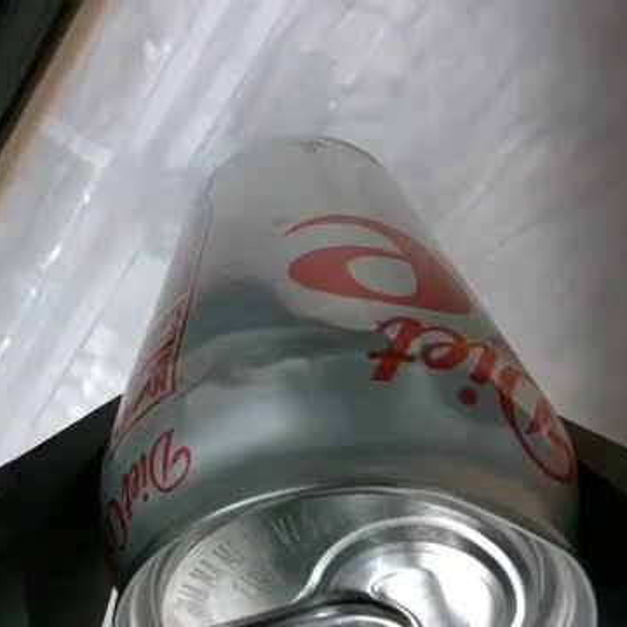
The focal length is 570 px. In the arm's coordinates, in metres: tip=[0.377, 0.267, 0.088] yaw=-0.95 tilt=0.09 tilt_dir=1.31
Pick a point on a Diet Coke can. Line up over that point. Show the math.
Diet Coke can: at (340, 401)
Spot straight below the gripper: (300, 417)
Offset right in the image ≈ 0.003 m
Offset up in the image ≈ 0.023 m
Image right, in the arm's axes = (cos(yaw), sin(yaw)) = (cos(-0.95), sin(-0.95)) = (0.582, -0.813)
Image up, in the arm's axes = (-sin(yaw), cos(yaw)) = (0.813, 0.582)
Move = offset right · image right + offset up · image up = 0.003 · (0.582, -0.813) + 0.023 · (0.813, 0.582) = (0.020, 0.011) m
Goal = tip + move = (0.377, 0.267) + (0.020, 0.011) = (0.397, 0.278) m
Length of the move = √(0.020² + 0.011²) = 0.023 m
Lined up already (within 0.02 m)? 0.023 ≥ 0.02, so no
